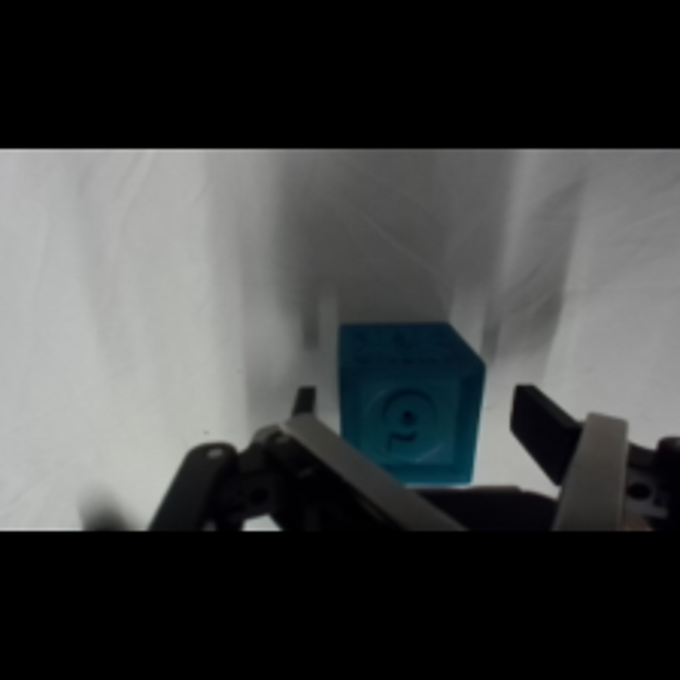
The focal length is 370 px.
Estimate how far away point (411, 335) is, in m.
0.170
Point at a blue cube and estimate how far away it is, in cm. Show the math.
Pixel: (411, 396)
Edge pixels: (341, 405), (481, 405)
Size in the image = 481 - 341 = 140 px
Actual size ≈ 5.5 cm
Depth = focal length · actual size / size in the image = 370 · 5.5 / 140 = 14.5 cm
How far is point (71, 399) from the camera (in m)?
0.201
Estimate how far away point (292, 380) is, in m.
0.194
